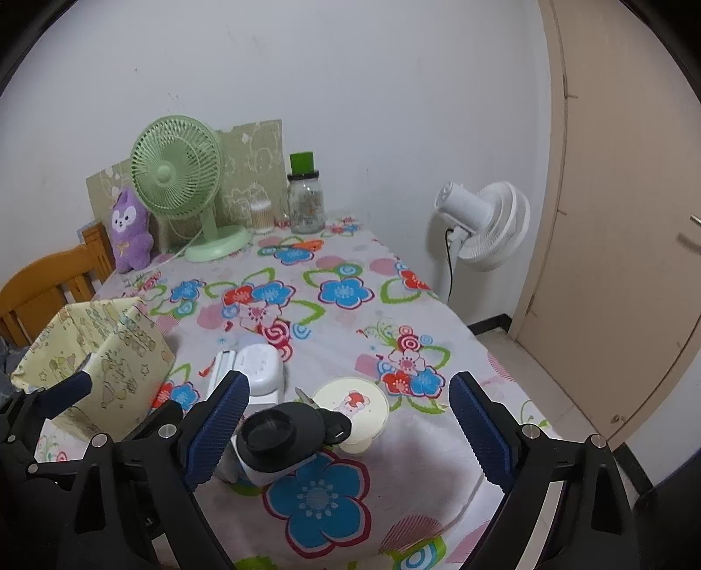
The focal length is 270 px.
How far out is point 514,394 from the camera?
0.229 m

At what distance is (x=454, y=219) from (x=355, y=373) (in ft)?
1.928

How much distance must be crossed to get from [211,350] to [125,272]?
1.596ft

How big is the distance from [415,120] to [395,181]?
0.201 m

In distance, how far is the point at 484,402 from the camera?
84 millimetres

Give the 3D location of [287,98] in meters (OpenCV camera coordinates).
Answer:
(-0.152, -0.506, 0.525)

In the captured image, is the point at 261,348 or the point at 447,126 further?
the point at 447,126

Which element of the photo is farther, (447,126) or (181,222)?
(447,126)

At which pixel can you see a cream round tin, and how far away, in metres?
(355, 406), 0.229 metres

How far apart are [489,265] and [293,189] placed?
0.545m

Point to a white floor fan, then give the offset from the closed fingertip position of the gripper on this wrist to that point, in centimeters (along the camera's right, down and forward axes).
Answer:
(482,228), offset (37.3, -23.7, 53.9)

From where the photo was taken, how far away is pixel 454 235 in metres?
0.709

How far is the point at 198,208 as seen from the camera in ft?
1.484

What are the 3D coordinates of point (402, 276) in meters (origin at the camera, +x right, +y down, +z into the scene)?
(0.087, -0.038, 0.427)

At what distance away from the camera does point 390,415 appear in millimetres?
226

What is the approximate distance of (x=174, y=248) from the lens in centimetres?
61.0

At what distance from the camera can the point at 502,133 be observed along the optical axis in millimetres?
713

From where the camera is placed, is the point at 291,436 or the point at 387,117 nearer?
the point at 291,436

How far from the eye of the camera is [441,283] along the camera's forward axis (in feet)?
3.302
